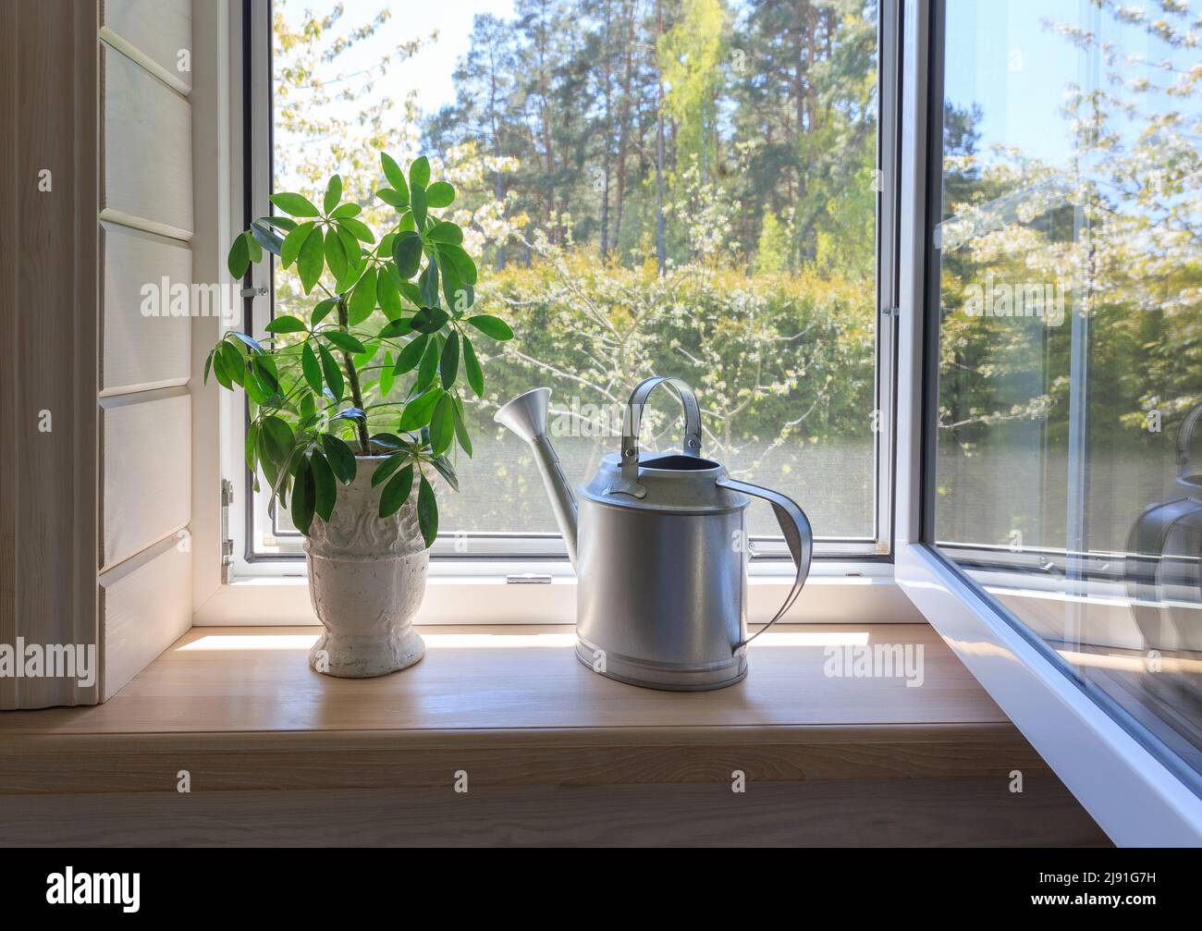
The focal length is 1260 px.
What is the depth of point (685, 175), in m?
1.292
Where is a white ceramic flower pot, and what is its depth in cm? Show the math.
Location: (367, 582)
Opposite edges: (364, 677), (367, 458)
Apparent size = √((367 − 364)² + (677 − 458)²) = 219 px
Actual size ≈ 19.3 cm
Depth = focal length × actual size / apparent size = 1260 × 19.3 / 219 = 111.0 cm
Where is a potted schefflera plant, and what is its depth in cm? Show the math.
Location: (363, 401)
Opposite edges: (360, 675), (381, 153)
Apparent size = √((381 − 360)² + (675 − 153)²) = 522 px
Actual size ≈ 44.4 cm
Depth = focal length × actual size / apparent size = 1260 × 44.4 / 522 = 107.2 cm
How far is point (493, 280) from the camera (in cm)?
128.8
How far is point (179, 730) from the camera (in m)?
1.014
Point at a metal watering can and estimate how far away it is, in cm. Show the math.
Location: (659, 550)
Opposite edges: (548, 389), (726, 685)
Apparent size = √((726 − 548)² + (685 − 389)²) = 345 px
Actual size ≈ 30.0 cm
Depth = focal length × actual size / apparent size = 1260 × 30.0 / 345 = 109.6 cm
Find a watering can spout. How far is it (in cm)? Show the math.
Location: (544, 458)
Opposite edges: (520, 396), (575, 566)
Apparent size = √((575 − 520)² + (566 − 396)²) = 179 px
Actual size ≈ 16.8 cm
Depth = focal length × actual size / apparent size = 1260 × 16.8 / 179 = 118.3 cm
